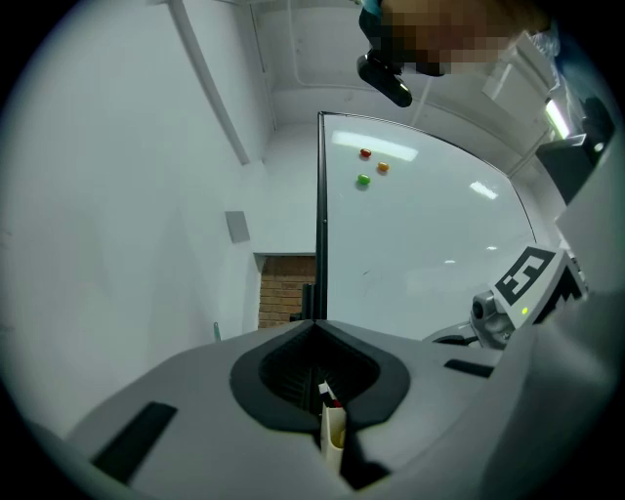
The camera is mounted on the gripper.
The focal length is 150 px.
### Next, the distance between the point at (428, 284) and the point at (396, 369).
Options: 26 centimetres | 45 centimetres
26 centimetres

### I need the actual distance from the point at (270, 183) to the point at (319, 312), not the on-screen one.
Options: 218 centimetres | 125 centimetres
125 centimetres

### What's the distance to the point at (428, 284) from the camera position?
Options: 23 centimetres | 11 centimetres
23 centimetres

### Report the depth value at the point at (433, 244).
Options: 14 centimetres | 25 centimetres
25 centimetres

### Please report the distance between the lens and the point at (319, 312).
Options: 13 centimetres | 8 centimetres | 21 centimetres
21 centimetres

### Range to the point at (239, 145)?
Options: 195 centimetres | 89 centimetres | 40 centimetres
89 centimetres

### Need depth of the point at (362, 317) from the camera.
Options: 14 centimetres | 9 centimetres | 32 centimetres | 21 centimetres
21 centimetres

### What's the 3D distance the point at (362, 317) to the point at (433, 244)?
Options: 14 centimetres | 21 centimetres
21 centimetres

